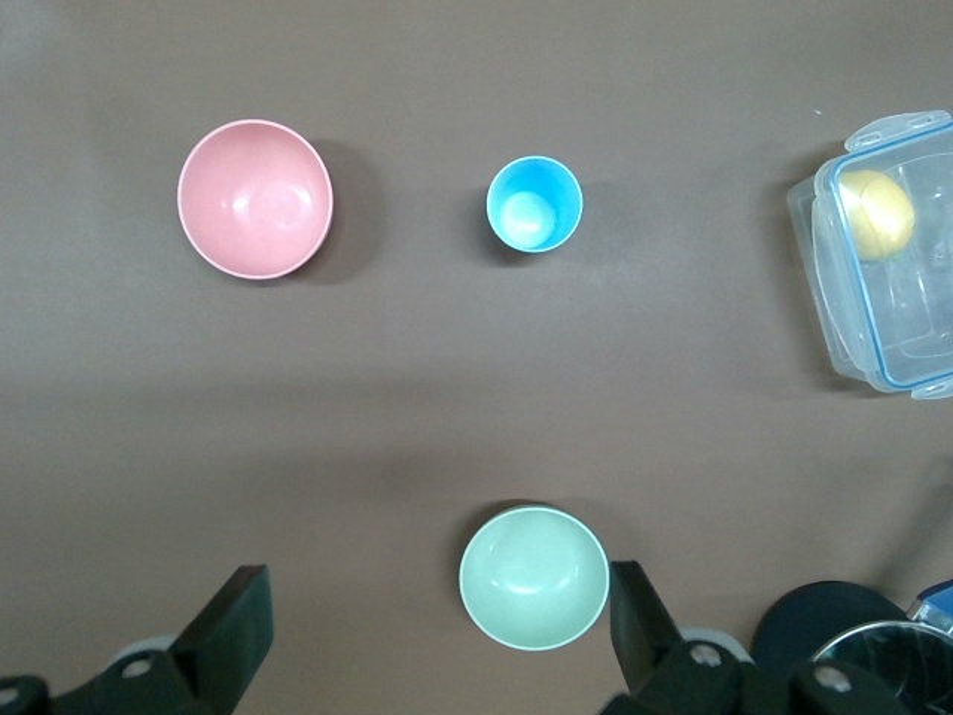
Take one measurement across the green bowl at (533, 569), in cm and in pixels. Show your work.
True size ≈ 12.9 cm
Edge pixels: (533, 507), (533, 650)
Size in the image = 650 − 507 = 143 px
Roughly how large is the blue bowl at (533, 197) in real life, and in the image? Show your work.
True size ≈ 8.5 cm
Edge pixels: (535, 157), (535, 252)
Size in the image = 252 − 157 = 95 px
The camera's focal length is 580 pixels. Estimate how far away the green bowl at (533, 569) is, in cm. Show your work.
Distance = focal length × true size ÷ size in the image = 580 × 12.9 ÷ 143 = 52.3 cm
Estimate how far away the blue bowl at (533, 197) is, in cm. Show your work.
Distance = focal length × true size ÷ size in the image = 580 × 8.5 ÷ 95 = 51.9 cm
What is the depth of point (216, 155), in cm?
51.0
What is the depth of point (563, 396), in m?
0.558
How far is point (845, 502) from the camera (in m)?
0.559
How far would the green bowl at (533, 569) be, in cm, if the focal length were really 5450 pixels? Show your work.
Distance = focal length × true size ÷ size in the image = 5450 × 12.9 ÷ 143 = 491.6 cm
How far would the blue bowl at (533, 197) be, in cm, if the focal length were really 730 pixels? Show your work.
Distance = focal length × true size ÷ size in the image = 730 × 8.5 ÷ 95 = 65.3 cm
